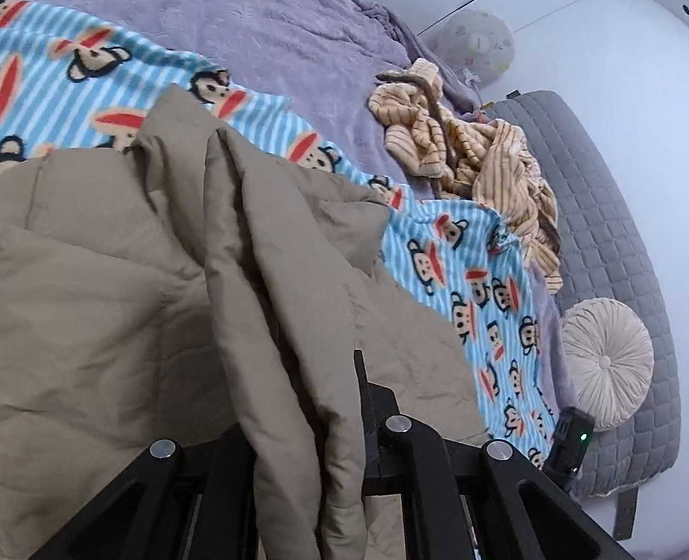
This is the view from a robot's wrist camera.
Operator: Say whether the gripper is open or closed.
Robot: Closed on something
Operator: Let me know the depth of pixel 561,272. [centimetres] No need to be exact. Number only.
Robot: 88
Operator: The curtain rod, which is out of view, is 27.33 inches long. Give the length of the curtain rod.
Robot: 27.33 inches
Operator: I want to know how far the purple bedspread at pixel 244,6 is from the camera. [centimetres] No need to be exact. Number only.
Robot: 36
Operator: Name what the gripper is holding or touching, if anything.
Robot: A khaki-brown piece of fabric
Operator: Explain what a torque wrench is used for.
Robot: It tightens a bolt or nut to a specific torque.
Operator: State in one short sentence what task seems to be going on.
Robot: The gripper seems to be folding or arranging a piece of cloth on a bed.
